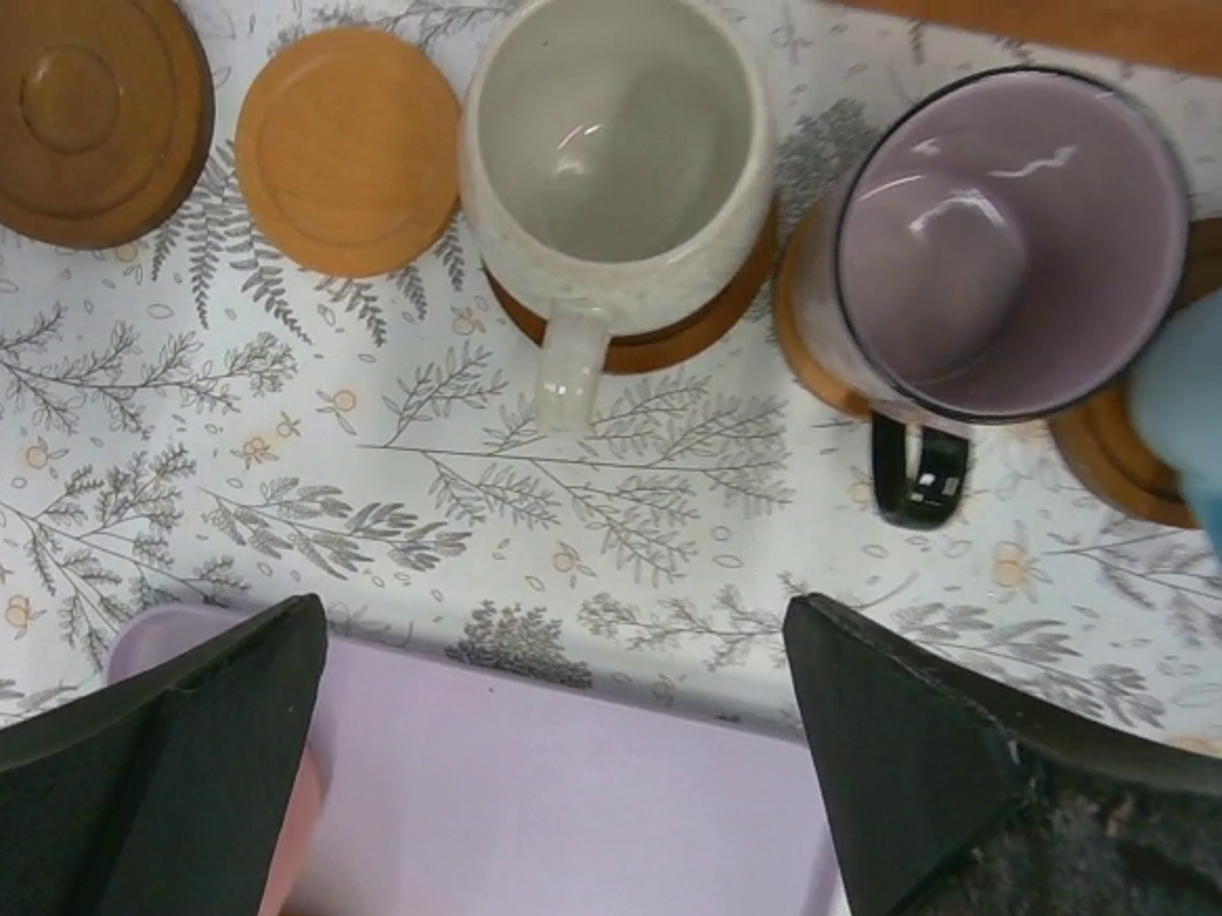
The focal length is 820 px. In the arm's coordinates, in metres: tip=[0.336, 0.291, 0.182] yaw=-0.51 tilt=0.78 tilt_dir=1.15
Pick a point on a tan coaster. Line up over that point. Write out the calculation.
Tan coaster: at (631, 355)
Where the gripper would land: (601, 518)
Error right in the image ≈ 0.012 m
Error up in the image ≈ 0.062 m
Image right, in the arm's axes = (cos(yaw), sin(yaw)) = (cos(-0.51), sin(-0.51)) = (0.873, -0.488)
Image up, in the arm's axes = (-sin(yaw), cos(yaw)) = (0.488, 0.873)
Move = error right · image right + error up · image up = 0.012 · (0.873, -0.488) + 0.062 · (0.488, 0.873) = (0.041, 0.048) m
New position = tip + move = (0.336, 0.291) + (0.041, 0.048) = (0.377, 0.339) m
Distance to move = √(0.041² + 0.048²) = 0.063 m
Lined up before moving (within 0.02 m)? 0.063 ≥ 0.02, so no
